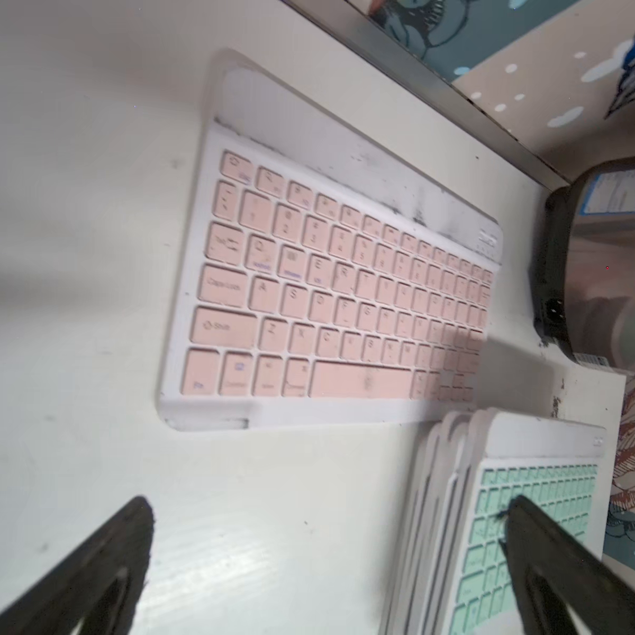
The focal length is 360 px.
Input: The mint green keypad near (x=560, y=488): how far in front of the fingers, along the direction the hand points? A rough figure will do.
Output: 6 in
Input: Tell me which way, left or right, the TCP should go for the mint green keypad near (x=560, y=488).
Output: Right
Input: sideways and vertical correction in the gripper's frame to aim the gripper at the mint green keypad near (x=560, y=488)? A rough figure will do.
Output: Right 8 in; down 7 in
